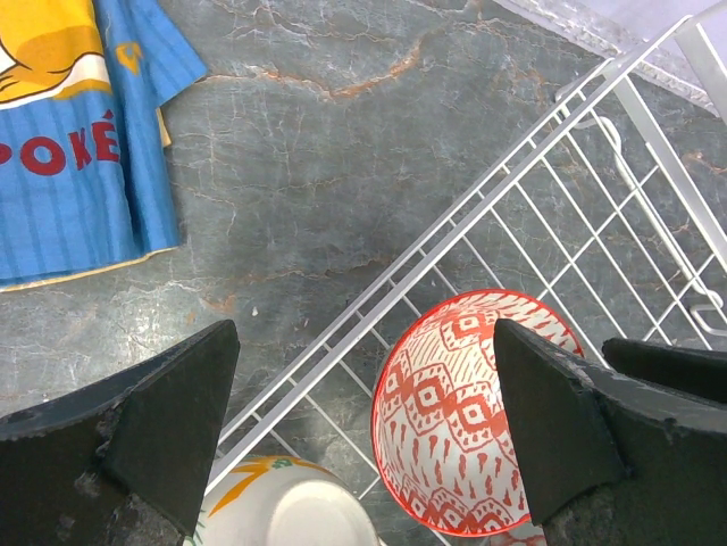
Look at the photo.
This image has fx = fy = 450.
the red-lattice bowl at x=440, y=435 L/R of the jaws:
Right
viewer distance to the red-lattice bowl:
20.8 cm
